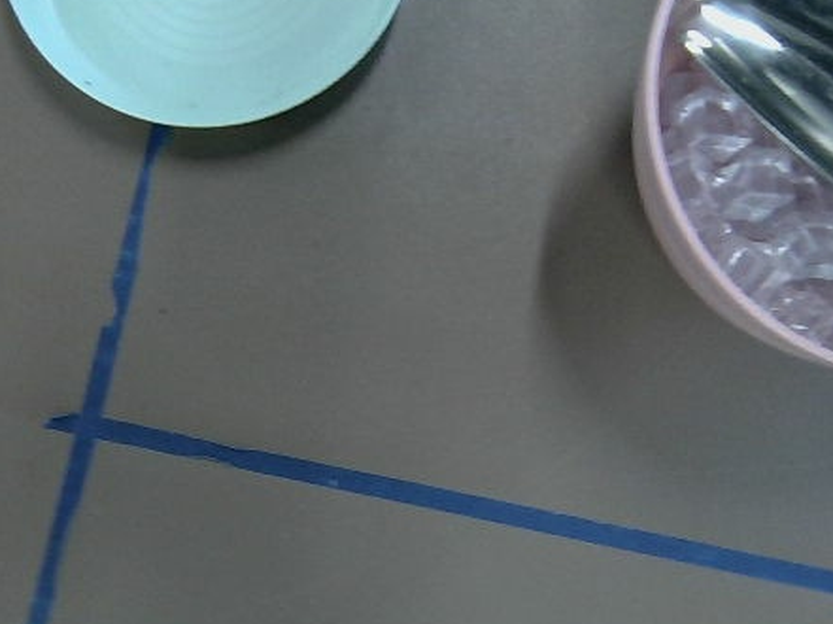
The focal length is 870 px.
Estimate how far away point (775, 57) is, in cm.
34.5
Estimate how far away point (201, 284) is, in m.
0.396
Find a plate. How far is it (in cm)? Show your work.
Position in the image: (186, 25)
Opposite edges: (21, 26), (386, 26)
Size in pixels = 386 - 21 = 365 px
Real size ≈ 16.4 cm
Distance from the camera = focal length * real size / size in pixels = 870 * 16.4 / 365 = 39.1 cm
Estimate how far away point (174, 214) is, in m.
0.398
